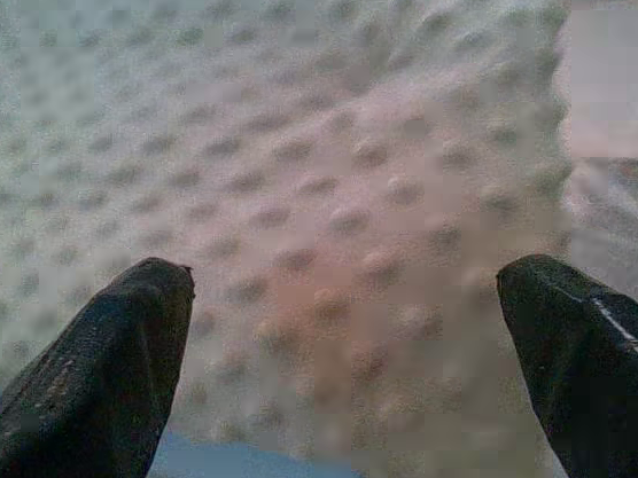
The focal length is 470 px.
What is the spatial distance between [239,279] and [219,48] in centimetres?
9.5

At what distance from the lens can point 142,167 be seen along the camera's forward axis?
0.514ft

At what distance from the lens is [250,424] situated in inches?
4.79

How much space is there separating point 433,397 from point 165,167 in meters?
0.108

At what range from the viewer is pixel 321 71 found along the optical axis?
16.0cm

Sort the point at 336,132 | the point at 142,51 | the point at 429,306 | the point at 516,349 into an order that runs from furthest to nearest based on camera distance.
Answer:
1. the point at 142,51
2. the point at 336,132
3. the point at 429,306
4. the point at 516,349

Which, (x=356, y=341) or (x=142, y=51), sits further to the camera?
(x=142, y=51)

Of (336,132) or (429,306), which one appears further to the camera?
(336,132)

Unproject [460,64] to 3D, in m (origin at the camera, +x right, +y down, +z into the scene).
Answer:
(0.043, -0.053, 0.144)

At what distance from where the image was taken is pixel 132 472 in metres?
0.072

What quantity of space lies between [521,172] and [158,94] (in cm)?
12.6

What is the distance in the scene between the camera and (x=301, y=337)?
0.119 meters

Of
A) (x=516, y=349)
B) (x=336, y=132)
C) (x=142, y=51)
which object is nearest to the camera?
(x=516, y=349)

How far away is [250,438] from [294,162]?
3.13 inches

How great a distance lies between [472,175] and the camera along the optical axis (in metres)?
0.127

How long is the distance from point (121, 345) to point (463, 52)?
130 millimetres

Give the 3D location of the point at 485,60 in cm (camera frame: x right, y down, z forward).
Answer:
(5.1, -5.4, 14.3)

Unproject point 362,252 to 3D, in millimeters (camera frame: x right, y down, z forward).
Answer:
(11, 4, 123)

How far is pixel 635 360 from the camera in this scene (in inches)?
2.47

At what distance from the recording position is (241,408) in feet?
0.400

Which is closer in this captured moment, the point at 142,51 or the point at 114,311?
the point at 114,311

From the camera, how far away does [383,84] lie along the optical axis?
15.2 cm
